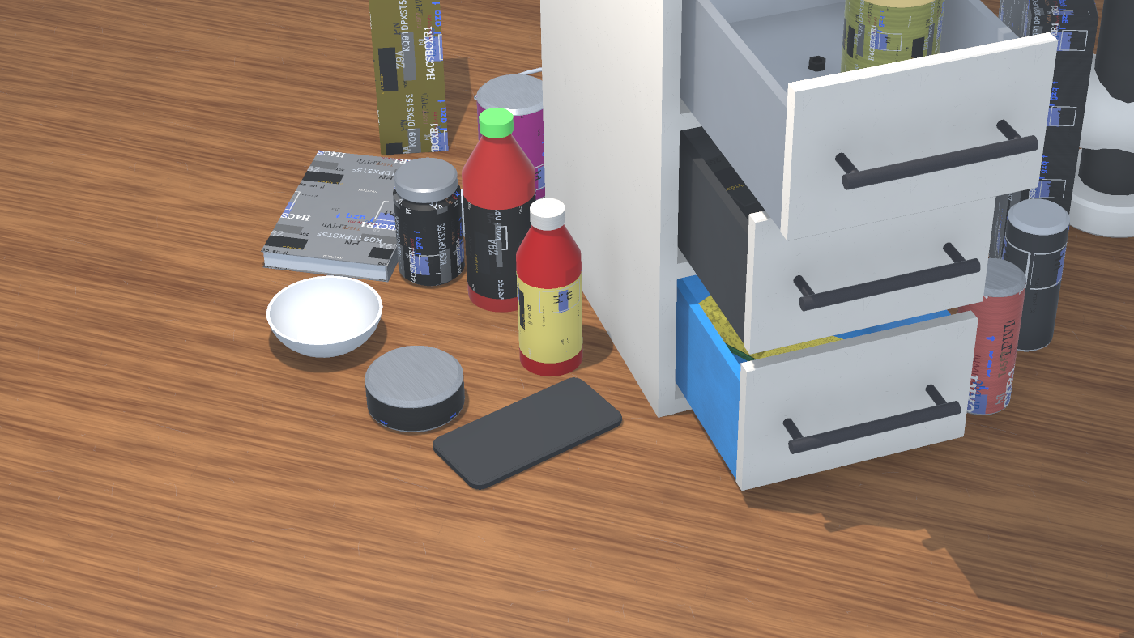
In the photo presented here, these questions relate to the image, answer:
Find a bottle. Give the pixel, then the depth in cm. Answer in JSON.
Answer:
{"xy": [549, 293], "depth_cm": 185.5}

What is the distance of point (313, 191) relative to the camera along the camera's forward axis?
211.9cm

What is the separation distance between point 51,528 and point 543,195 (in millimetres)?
617

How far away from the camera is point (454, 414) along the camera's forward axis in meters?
1.857

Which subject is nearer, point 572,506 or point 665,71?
point 665,71

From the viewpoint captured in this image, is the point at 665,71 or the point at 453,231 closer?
the point at 665,71

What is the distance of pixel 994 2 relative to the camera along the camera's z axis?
8.014 ft

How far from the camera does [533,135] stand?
2081 mm

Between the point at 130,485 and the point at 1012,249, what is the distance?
0.779m

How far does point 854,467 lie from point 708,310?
0.199 m

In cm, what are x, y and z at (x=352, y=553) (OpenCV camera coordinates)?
(-17.2, 18.8, 173.0)

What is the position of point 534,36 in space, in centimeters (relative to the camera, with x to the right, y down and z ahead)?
(-3.6, -31.3, 239.7)

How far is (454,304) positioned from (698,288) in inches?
8.92

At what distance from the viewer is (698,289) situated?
198.0 cm

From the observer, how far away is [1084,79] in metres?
1.844

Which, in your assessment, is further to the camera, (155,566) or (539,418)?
(539,418)

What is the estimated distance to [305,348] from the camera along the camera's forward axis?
1.902m

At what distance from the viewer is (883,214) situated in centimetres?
155.7
